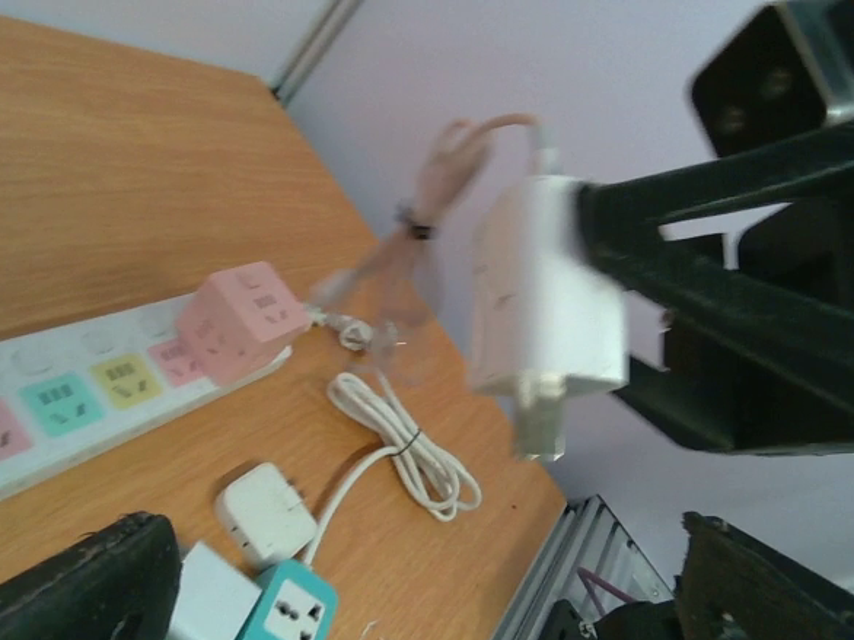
### Compute the depth of the pink cube at <241, 315> in camera coordinates. No need to be exact.
The depth is 37 cm.

### What is the depth gap between the gripper fingertips and the power strip at <45, 417>, along the approach direction only? No need to be exact.
Around 19 cm to go.

### How much lateral travel brings the tool tip in line with the pink cube at <241, 315>? No need to be exact.
Maybe 12 cm to the left.

